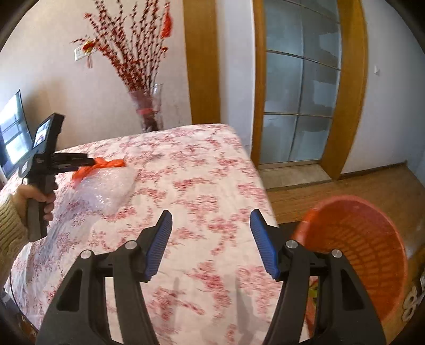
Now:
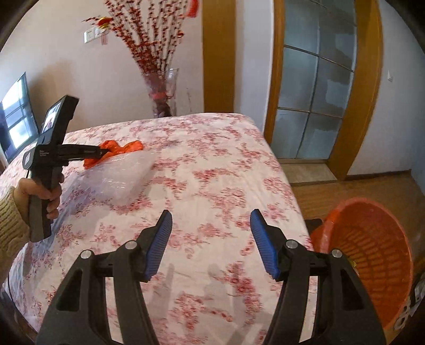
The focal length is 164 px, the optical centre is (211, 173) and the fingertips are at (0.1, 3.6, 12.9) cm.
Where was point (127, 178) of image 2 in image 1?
[115, 190]
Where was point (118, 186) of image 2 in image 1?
[108, 198]
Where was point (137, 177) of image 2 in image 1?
[124, 189]
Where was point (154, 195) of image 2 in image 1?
[138, 205]
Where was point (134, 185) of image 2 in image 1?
[122, 196]
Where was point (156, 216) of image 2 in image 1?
[140, 222]
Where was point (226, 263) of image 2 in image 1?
[198, 262]
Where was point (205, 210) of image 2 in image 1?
[181, 215]
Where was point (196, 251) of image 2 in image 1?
[172, 251]
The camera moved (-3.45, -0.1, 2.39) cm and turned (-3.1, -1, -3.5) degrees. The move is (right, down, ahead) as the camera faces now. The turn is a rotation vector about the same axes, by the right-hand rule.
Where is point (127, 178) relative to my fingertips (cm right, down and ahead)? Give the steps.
Match in image 1: (115, 190)
Lens distortion: too large to triangulate
Estimated depth: about 22.9 cm
Right of the camera: about -13.0 cm
Down from the camera: about 0.8 cm
From the fingertips = (right, down, depth) - fingertips = (-13.0, 0.8, 22.9) - (0.1, 3.6, 12.9) = (-13.1, -2.8, 10.0) cm
Between the fingers? no
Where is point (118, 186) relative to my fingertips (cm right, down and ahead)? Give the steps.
Match in image 1: (108, 198)
Lens distortion: too large to triangulate
Estimated depth: about 22.1 cm
Right of the camera: about -14.2 cm
Down from the camera: about 2.1 cm
From the fingertips = (right, down, depth) - fingertips = (-14.2, 2.1, 22.1) - (0.1, 3.6, 12.9) = (-14.3, -1.5, 9.2) cm
Between the fingers? no
